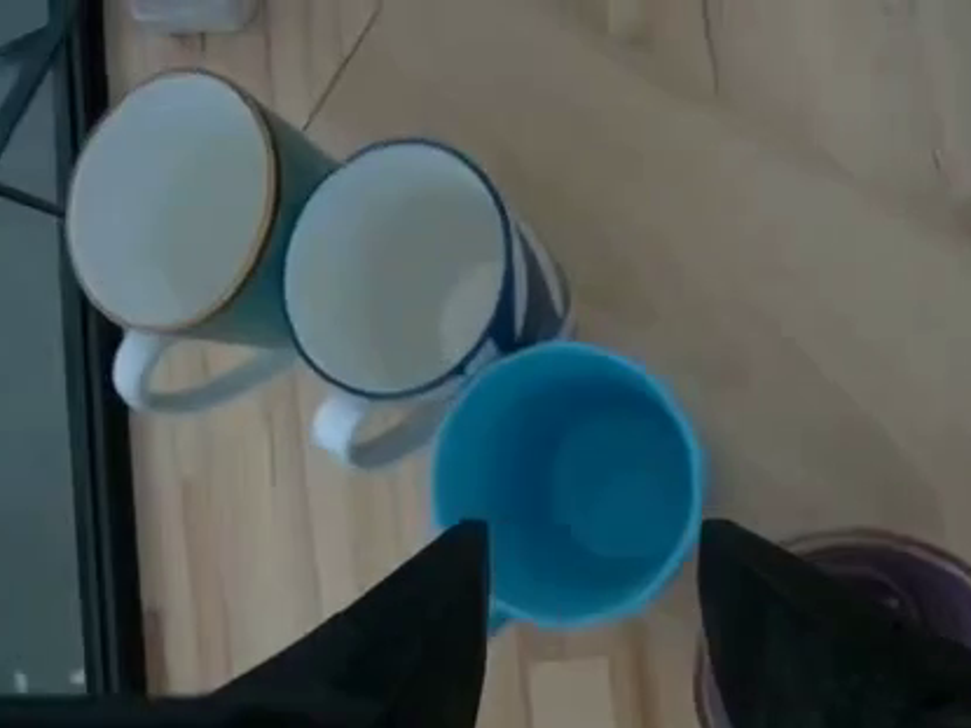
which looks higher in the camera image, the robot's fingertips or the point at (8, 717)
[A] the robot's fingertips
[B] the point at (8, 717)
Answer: A
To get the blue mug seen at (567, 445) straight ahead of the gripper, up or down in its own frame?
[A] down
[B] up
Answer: A
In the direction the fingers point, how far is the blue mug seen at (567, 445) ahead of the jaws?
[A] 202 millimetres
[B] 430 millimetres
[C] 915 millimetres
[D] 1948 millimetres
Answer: A
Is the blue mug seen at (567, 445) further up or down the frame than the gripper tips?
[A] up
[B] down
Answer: A
